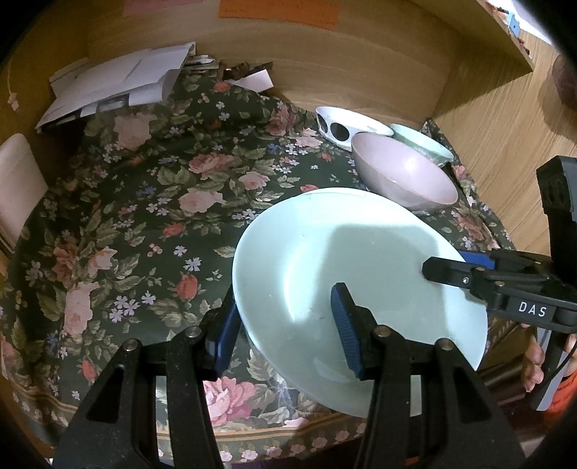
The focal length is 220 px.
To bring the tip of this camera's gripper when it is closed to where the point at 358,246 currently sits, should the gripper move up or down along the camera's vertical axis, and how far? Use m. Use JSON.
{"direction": "up", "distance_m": 0.024}

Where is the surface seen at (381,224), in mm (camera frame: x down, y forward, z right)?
(-7, 179, 80)

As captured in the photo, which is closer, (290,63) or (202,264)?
(202,264)

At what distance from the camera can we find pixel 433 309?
13.3cm

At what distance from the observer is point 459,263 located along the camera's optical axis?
124mm

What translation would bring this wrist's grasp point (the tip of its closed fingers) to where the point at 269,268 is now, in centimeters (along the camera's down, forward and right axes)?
(-1.3, 0.3, -1.1)

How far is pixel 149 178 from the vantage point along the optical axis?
0.758 ft

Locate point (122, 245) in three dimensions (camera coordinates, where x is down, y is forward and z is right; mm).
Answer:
(13, 168, -159)

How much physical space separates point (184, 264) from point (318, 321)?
119 millimetres

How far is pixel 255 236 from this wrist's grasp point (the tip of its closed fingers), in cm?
4.0

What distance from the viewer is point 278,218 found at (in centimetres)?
15.5

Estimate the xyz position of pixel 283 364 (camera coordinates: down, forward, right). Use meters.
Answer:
(0.062, 0.091, -0.003)

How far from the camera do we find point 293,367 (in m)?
0.09

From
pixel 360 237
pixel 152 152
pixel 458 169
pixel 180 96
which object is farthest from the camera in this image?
pixel 458 169

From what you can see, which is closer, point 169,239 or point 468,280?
point 468,280

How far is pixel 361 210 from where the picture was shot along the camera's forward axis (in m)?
0.18

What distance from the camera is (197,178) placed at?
0.24m

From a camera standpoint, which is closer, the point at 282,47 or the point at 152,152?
the point at 152,152

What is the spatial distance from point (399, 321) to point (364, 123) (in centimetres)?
38.8

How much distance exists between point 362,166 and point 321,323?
6.85 inches

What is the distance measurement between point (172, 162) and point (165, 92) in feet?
0.33

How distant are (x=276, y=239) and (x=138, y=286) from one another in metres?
0.12

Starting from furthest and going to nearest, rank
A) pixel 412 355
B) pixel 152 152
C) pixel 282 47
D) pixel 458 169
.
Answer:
pixel 458 169 → pixel 282 47 → pixel 152 152 → pixel 412 355

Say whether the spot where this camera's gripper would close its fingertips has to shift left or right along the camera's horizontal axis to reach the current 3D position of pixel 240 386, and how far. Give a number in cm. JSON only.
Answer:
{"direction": "left", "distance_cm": 3.3}

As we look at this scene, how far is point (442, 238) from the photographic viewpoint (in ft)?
0.54

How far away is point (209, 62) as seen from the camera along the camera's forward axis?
22.2 cm

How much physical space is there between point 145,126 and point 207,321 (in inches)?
10.36
